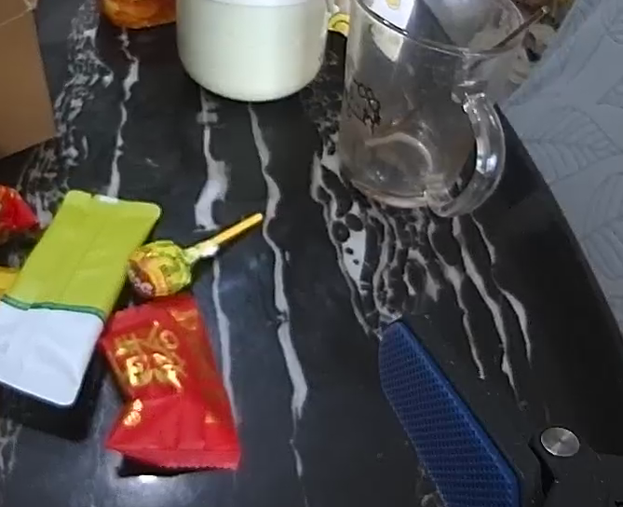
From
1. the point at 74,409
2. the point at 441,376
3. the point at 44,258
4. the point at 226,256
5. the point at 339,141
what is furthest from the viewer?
the point at 339,141

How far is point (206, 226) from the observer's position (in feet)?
0.949

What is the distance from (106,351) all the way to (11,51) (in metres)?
0.163

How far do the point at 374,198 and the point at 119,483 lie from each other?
0.630 feet

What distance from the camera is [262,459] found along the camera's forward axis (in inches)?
8.76

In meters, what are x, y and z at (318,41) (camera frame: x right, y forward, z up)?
(0.007, 0.330, 0.125)

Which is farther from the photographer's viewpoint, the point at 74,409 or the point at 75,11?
the point at 75,11

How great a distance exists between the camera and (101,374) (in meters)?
0.231

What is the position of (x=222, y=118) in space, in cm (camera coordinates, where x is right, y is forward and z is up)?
(-5.4, 34.0, 8.2)

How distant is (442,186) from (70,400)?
0.201m

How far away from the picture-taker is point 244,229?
0.291 metres

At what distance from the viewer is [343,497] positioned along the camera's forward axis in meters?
0.218

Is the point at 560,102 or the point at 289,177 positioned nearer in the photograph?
the point at 289,177

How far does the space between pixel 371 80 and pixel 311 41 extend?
0.086 metres

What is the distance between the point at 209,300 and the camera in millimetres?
263

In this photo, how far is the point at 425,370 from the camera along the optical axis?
0.331 ft

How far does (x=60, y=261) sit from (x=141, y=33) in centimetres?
22.2

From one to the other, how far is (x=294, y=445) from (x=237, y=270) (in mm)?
91

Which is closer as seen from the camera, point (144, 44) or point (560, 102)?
point (144, 44)

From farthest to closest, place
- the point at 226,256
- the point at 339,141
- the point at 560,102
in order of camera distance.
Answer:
the point at 560,102, the point at 339,141, the point at 226,256

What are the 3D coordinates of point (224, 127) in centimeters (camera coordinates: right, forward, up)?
(-5.2, 33.7, 7.6)

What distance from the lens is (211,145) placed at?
0.325 m

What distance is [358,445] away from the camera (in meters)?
0.232
